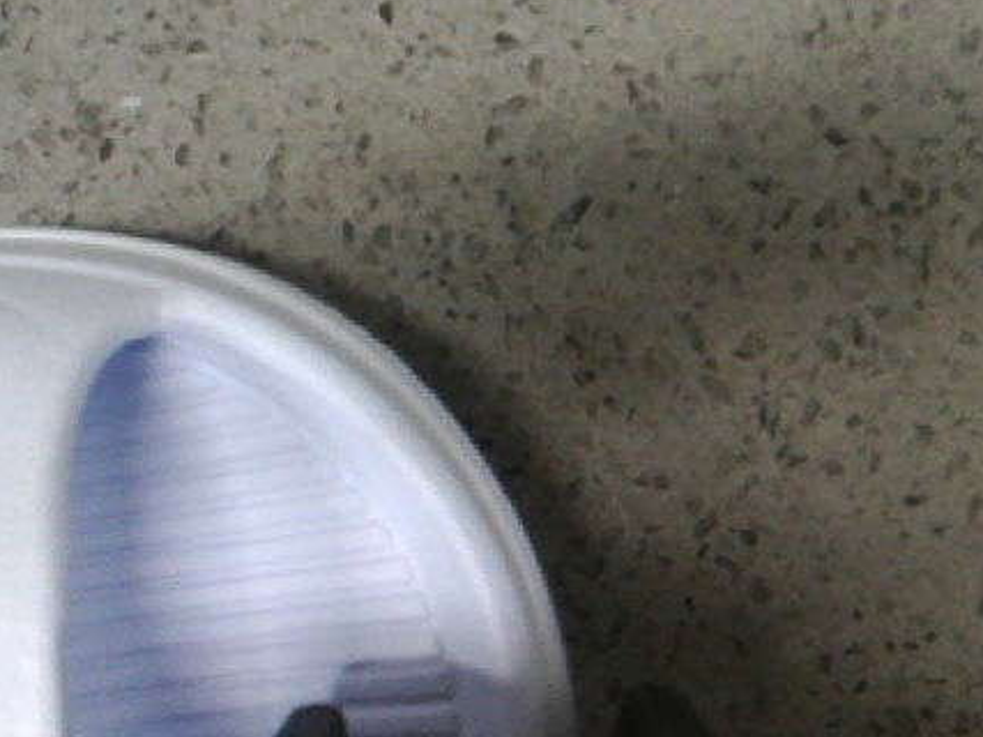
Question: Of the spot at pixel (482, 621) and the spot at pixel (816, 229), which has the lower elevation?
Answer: The one that's lower is the spot at pixel (816, 229).

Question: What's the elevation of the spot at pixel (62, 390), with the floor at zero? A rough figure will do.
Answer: The spot at pixel (62, 390) is 3 centimeters above the floor.

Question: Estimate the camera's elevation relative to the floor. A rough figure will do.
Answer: The camera is 15 centimeters above the floor.

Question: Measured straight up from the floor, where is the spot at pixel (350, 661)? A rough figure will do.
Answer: Relative to the floor, the height of the spot at pixel (350, 661) is 2 centimeters.

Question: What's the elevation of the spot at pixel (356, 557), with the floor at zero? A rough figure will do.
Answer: Relative to the floor, the height of the spot at pixel (356, 557) is 2 centimeters.

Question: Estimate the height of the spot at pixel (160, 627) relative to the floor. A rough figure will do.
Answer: Relative to the floor, the height of the spot at pixel (160, 627) is 2 centimeters.

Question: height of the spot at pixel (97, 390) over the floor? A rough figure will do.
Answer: The spot at pixel (97, 390) is 2 centimeters above the floor.

